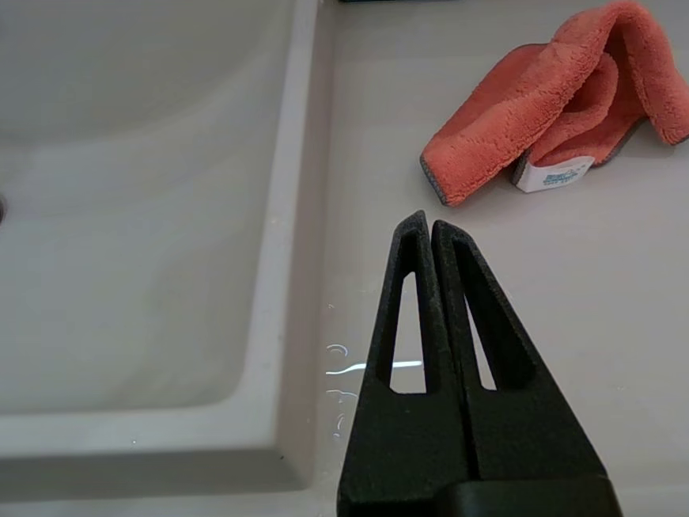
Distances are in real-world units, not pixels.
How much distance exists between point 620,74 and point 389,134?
0.510 ft

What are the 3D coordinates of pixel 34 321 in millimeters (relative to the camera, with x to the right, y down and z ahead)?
(-194, 40, 340)

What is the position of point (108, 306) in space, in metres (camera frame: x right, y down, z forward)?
(-0.147, 0.030, 0.337)

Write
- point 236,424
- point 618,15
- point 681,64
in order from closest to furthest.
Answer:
point 236,424 → point 618,15 → point 681,64

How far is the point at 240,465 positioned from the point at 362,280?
12.7 cm

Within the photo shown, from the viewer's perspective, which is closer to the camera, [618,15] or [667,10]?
[618,15]

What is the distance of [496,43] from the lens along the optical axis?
0.413 meters

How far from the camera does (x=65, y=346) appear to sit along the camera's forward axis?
1.061 feet

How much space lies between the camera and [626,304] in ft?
0.867

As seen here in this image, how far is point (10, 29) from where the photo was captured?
44.2 centimetres

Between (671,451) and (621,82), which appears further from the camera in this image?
(621,82)

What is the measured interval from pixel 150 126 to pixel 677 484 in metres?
0.447

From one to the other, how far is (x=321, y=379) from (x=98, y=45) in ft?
1.147

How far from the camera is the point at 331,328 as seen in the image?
283 mm

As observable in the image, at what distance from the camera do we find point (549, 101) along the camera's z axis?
0.267 meters

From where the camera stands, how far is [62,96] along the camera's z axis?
18.10 inches

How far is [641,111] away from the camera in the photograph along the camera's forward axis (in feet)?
0.985

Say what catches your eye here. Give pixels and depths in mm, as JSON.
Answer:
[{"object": "counter", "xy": [679, 324], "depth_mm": 253}, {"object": "towel", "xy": [562, 100], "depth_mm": 268}]
